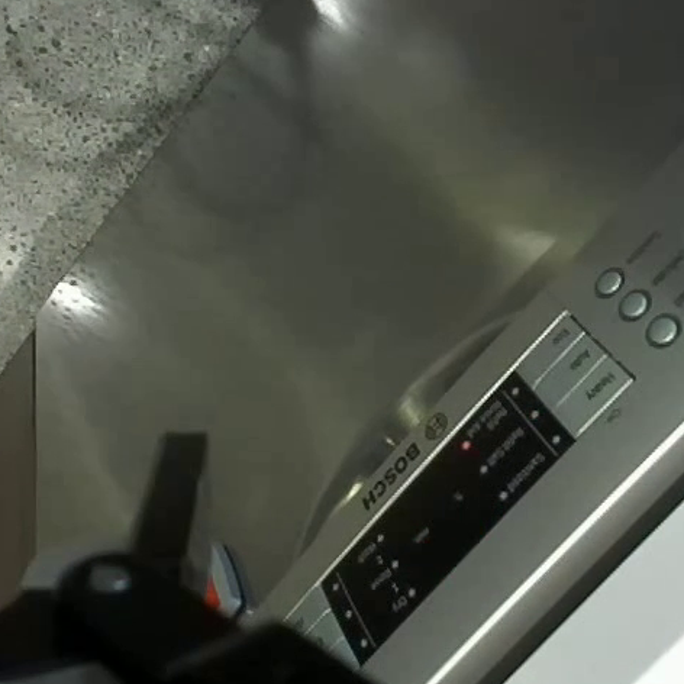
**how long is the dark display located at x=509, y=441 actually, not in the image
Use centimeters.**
11.8

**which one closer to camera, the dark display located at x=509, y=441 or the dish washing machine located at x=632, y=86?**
dark display

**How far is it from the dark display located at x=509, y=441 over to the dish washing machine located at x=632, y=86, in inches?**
7.2

